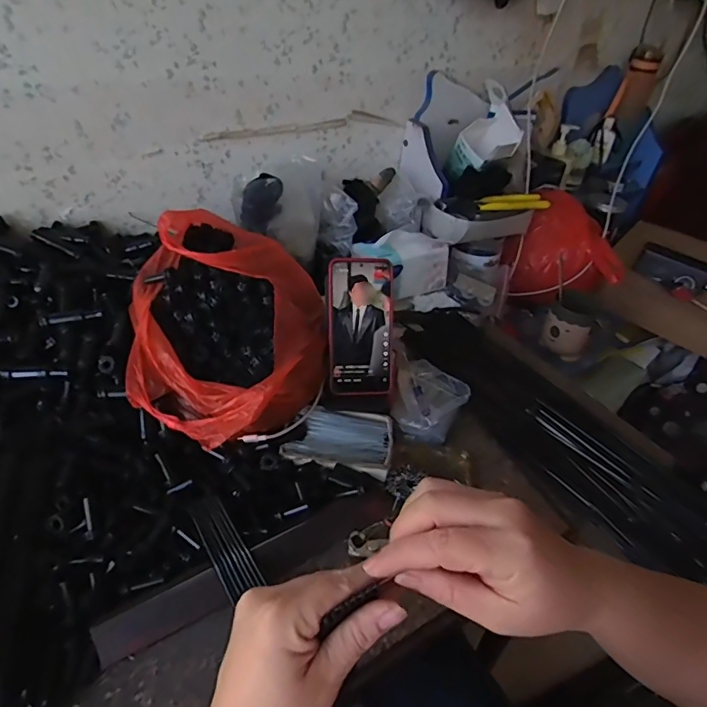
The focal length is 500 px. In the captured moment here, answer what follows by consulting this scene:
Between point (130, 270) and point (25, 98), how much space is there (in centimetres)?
23.5

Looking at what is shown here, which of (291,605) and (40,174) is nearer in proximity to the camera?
(291,605)

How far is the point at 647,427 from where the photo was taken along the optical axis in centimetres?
128.8

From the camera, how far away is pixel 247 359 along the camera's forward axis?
22.50 inches

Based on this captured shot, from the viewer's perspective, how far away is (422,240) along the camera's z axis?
0.82 metres

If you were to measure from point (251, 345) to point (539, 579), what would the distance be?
0.41m

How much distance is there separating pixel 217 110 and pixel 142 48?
12.3cm

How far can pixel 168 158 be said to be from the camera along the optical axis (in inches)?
29.37

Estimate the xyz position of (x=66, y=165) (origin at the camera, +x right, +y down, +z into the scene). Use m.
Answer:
(-0.391, -0.256, 0.677)

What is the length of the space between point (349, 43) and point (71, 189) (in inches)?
18.95

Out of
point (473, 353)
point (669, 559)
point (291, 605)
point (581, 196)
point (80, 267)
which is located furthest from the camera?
point (581, 196)

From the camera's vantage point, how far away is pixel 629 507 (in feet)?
1.88

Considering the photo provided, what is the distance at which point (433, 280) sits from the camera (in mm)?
864

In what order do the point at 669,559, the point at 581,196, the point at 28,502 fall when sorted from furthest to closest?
the point at 581,196, the point at 669,559, the point at 28,502

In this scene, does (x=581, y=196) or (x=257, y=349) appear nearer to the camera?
(x=257, y=349)

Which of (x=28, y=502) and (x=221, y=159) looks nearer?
(x=28, y=502)

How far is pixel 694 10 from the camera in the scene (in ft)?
3.38

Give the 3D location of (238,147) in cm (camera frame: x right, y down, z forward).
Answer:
(-18.3, -32.9, 79.1)

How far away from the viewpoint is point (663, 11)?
109.3cm

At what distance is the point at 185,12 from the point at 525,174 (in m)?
0.67

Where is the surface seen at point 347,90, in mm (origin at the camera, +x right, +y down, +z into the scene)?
(-9, -445, 839)

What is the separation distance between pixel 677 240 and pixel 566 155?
1.085 feet

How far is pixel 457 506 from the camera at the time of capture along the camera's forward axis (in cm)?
25.8
